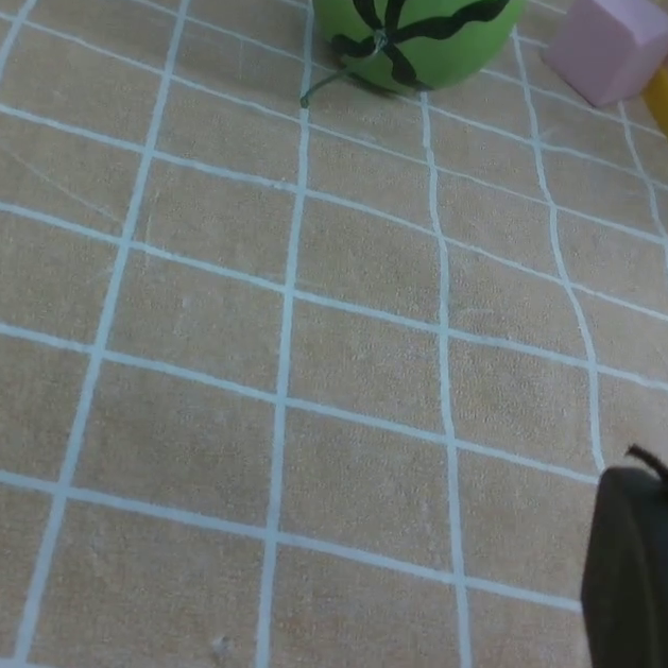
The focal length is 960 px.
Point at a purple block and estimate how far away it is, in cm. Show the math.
Pixel: (617, 34)
Endpoints: (568, 13), (652, 75)
Apparent size = √((652 - 568)² + (75 - 13)²) = 104 px
Physical size ≈ 4.5 cm
Distance from the camera = focal length · physical size / apparent size = 960 · 4.5 / 104 = 41.5 cm
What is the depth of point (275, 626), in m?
0.200
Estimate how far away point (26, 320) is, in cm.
22.9
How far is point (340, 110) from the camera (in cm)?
33.6
